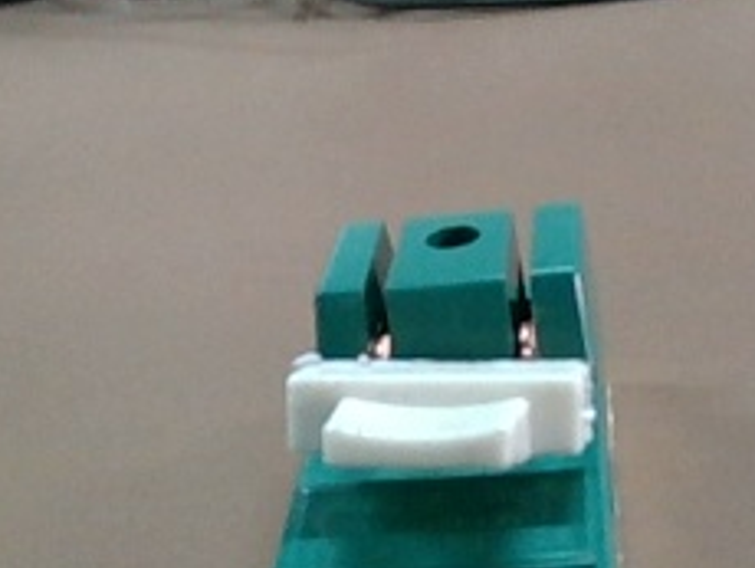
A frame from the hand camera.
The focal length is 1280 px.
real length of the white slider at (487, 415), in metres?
0.038 metres
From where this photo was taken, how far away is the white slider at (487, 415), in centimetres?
15.5 centimetres
